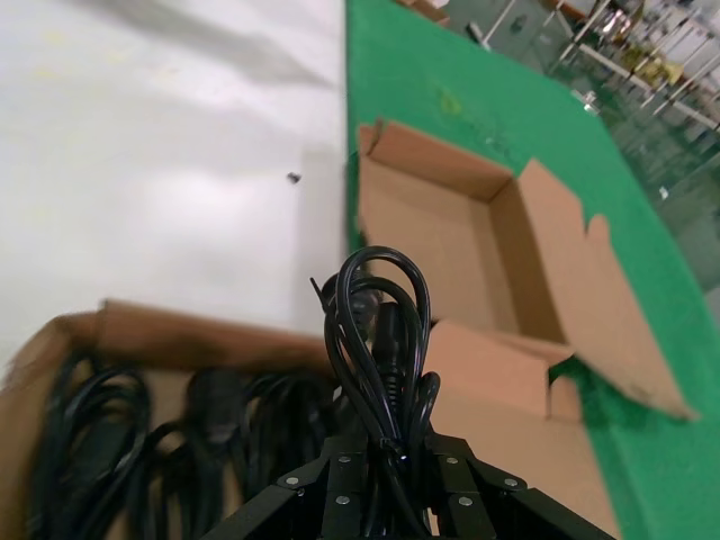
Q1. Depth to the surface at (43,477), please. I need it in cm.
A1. Roughly 21.8 cm from the viewpoint.

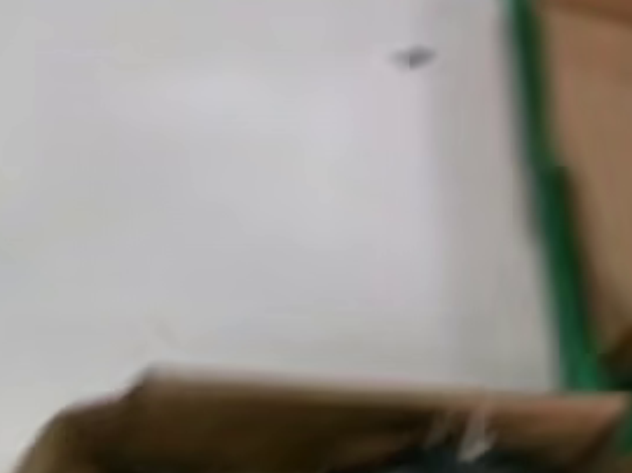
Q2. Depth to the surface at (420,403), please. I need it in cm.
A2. Roughly 32.0 cm from the viewpoint.

